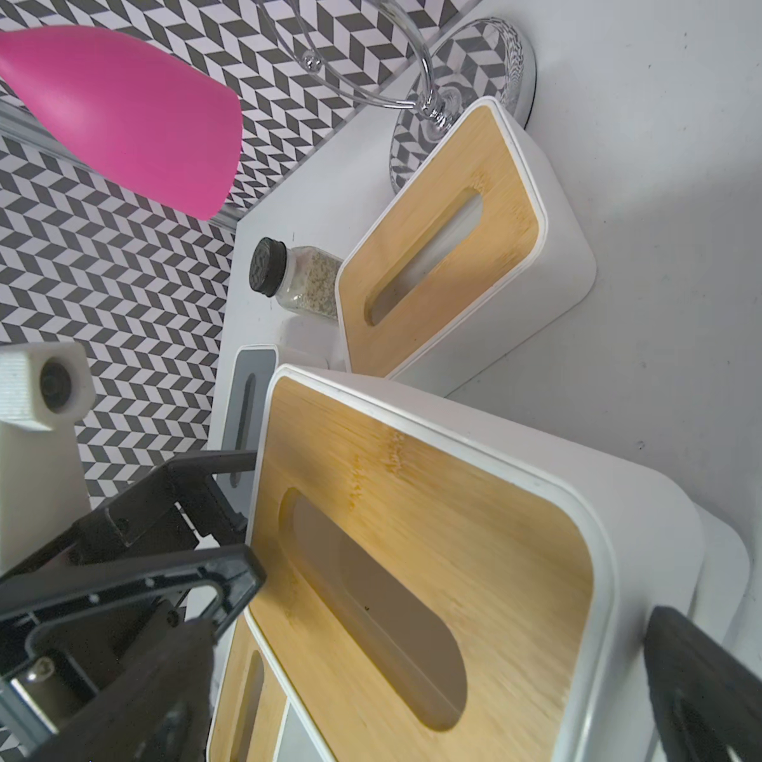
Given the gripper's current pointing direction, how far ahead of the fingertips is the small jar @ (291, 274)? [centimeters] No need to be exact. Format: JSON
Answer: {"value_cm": 28}
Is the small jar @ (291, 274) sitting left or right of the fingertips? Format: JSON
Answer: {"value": "left"}
